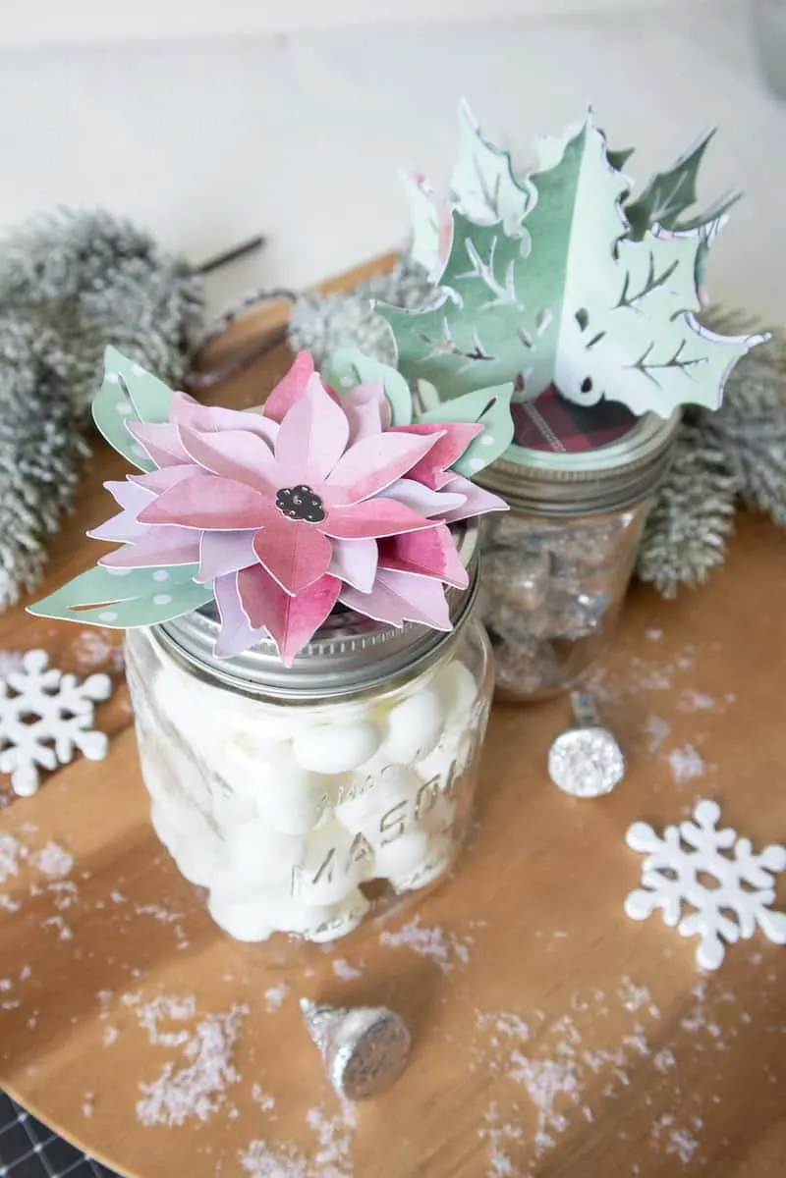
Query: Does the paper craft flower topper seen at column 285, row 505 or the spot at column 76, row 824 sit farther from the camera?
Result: the spot at column 76, row 824
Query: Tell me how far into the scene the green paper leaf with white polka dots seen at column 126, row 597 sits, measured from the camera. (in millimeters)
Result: 392 mm
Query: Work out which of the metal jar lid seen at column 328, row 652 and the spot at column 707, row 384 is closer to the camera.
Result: the metal jar lid seen at column 328, row 652
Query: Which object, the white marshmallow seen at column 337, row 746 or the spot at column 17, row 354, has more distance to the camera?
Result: the spot at column 17, row 354
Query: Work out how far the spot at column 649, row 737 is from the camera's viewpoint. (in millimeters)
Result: 531 mm
